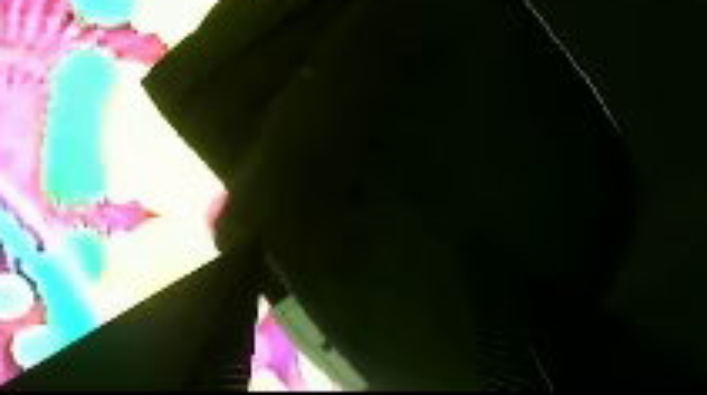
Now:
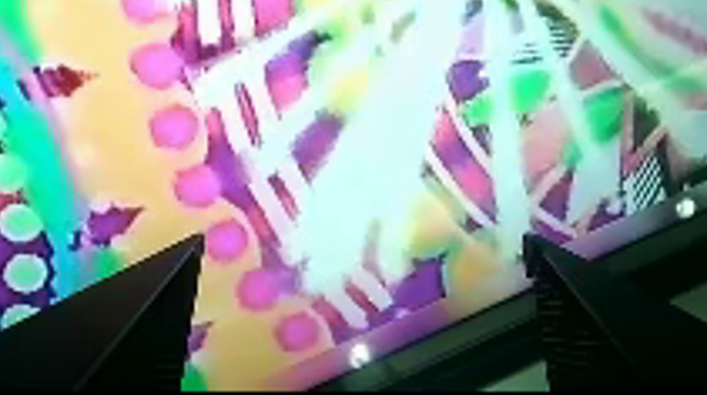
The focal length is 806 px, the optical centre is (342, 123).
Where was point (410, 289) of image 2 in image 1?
out of view
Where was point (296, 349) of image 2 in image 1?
out of view
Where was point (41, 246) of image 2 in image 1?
out of view
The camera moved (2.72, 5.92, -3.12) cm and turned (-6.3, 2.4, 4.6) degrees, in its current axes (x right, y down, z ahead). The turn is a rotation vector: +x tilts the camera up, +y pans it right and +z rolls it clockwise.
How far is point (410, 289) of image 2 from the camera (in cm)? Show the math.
In image 1: out of view, so can't triangulate
Estimated depth ≈ 34.1 cm
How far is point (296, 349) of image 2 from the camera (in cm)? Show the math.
In image 1: out of view, so can't triangulate
Estimated depth ≈ 33.5 cm
